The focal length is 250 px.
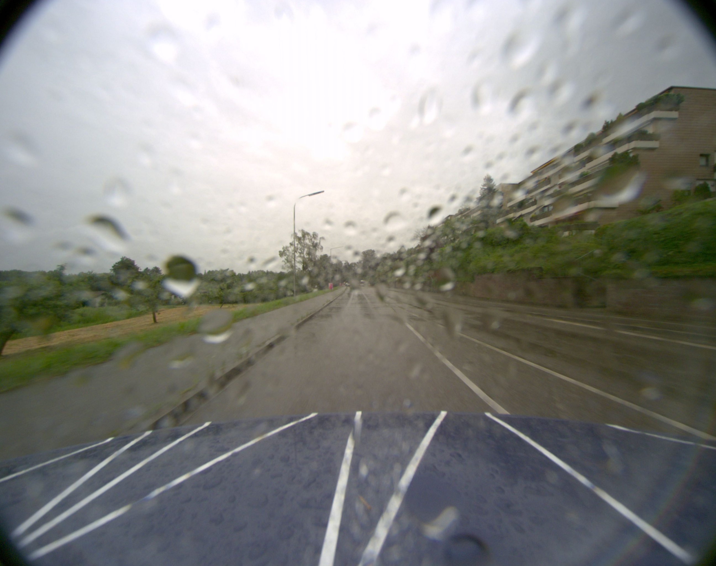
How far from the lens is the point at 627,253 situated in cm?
957

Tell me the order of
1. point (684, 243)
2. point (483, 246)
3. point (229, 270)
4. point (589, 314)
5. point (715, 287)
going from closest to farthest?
point (715, 287) < point (684, 243) < point (589, 314) < point (483, 246) < point (229, 270)

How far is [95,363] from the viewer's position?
467 cm

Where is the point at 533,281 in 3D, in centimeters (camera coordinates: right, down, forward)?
(987, -26, 1424)

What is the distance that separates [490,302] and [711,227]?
1005 cm

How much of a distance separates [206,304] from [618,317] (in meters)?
52.6

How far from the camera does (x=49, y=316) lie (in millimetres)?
11794

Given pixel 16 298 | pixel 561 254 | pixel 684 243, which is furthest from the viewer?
pixel 561 254

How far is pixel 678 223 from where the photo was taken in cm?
818

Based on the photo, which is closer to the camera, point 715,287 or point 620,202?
point 715,287

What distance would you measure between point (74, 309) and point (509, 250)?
28.2 meters

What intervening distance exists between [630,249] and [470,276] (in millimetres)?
12266

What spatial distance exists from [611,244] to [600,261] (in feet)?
11.1

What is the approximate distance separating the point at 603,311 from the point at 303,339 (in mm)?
13275

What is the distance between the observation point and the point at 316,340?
759cm

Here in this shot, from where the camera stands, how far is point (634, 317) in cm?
919

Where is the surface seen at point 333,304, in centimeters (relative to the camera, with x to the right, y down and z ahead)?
(-215, 151, 2094)

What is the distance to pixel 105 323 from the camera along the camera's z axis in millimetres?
29163

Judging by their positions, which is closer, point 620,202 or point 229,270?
point 620,202

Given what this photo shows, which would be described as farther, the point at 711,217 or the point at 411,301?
the point at 411,301

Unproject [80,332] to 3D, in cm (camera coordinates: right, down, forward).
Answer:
(-2501, 422, 2253)

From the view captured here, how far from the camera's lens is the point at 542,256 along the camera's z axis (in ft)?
51.6

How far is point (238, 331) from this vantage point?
8.34 metres
